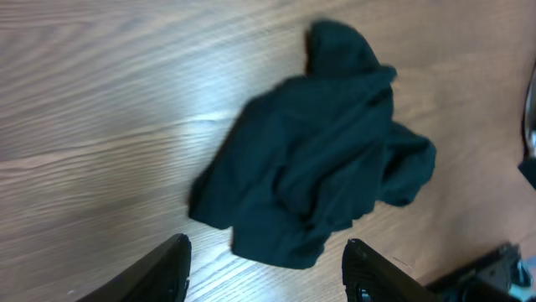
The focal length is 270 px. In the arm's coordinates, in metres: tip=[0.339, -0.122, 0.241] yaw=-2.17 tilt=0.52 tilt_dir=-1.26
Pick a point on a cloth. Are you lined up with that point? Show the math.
Cloth: at (316, 156)
Spot straight below the gripper: (200, 168)
Gap right in the picture ≈ 0.142 m
Gap up in the picture ≈ 0.014 m
Picture right, in the arm's axes = (cos(yaw), sin(yaw)) = (cos(-2.17), sin(-2.17)) = (-0.564, -0.826)
Picture up, in the arm's axes = (-sin(yaw), cos(yaw)) = (0.826, -0.564)
Move = gap right · picture right + gap up · picture up = 0.142 · (-0.564, -0.826) + 0.014 · (0.826, -0.564) = (-0.069, -0.125) m
New position = tip + move = (0.339, -0.122) + (-0.069, -0.125) = (0.270, -0.247) m
Distance to move = √((-0.069)² + (-0.125)²) = 0.143 m
Lined up (within 0.02 m)? 0.143 ≥ 0.02, so no
